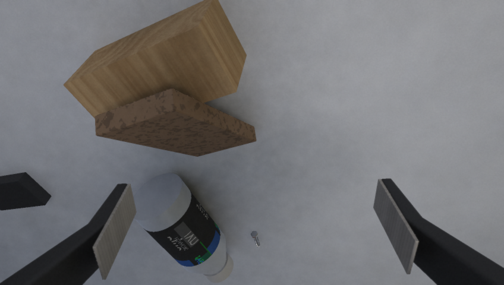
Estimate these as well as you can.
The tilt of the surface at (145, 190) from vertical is 0 deg.
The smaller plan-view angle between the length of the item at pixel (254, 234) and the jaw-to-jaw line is 80 deg.
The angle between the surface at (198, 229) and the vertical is 24 deg.
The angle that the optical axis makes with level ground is 46 deg.
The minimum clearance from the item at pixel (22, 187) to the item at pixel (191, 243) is 0.107 metres.
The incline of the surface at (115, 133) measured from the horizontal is 36 deg.
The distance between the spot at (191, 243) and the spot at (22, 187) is 0.162 metres.
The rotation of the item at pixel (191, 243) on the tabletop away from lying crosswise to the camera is 68 deg.
